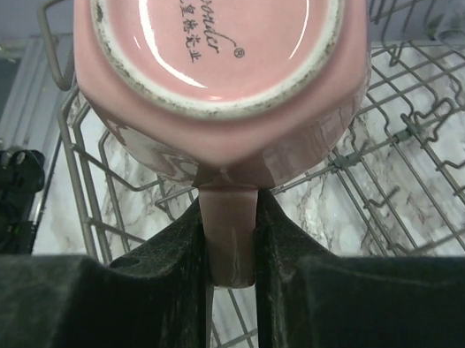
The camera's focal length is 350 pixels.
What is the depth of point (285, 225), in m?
0.099
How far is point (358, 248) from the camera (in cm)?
35.5
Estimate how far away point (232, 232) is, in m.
0.100
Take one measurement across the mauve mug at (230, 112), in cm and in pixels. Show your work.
Real size: about 6.5 cm
Edges: (96, 112), (354, 112)
Apparent size = 354 - 96 = 258 px
